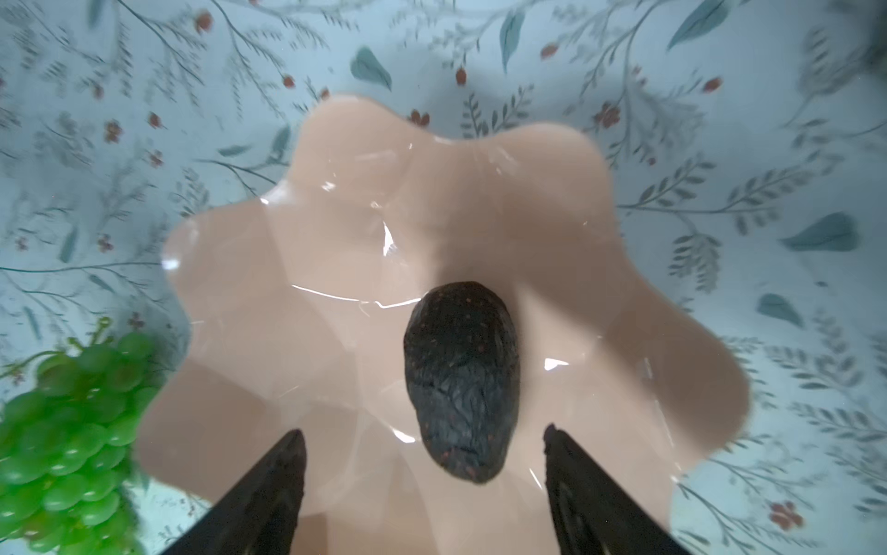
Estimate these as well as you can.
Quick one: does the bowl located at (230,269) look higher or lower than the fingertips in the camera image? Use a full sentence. The bowl located at (230,269) is higher in the camera image.
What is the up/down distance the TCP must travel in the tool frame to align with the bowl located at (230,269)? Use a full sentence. To bring the jaws onto the bowl located at (230,269) vertically in the wrist view, the gripper should travel 2cm up.
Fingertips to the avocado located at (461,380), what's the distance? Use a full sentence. The avocado located at (461,380) sits 4cm from the gripper's fingertips.
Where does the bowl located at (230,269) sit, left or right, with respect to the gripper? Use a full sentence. In this image, the bowl located at (230,269) sits on the gripper's left.
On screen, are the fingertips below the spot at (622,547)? No.
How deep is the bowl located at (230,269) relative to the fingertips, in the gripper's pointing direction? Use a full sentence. In the pointing direction, the distance still to close between the jaws and the bowl located at (230,269) is 7cm.
